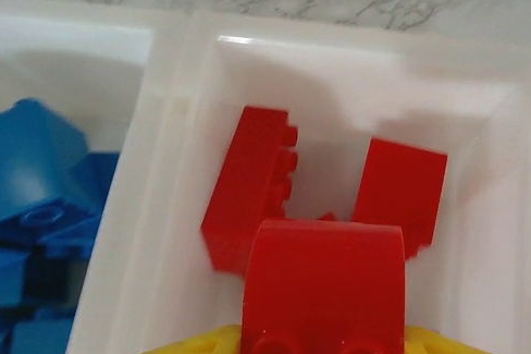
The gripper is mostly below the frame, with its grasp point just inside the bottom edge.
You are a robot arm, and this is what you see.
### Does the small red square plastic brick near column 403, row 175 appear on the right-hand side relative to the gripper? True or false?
true

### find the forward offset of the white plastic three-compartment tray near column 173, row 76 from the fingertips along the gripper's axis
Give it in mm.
67 millimetres

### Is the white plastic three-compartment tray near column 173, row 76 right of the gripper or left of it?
left

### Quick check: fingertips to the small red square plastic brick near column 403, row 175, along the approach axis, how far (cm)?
8.6 centimetres

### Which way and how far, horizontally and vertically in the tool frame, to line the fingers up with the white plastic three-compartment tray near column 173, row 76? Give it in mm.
left by 47 millimetres, up by 46 millimetres

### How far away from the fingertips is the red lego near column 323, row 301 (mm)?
17 millimetres

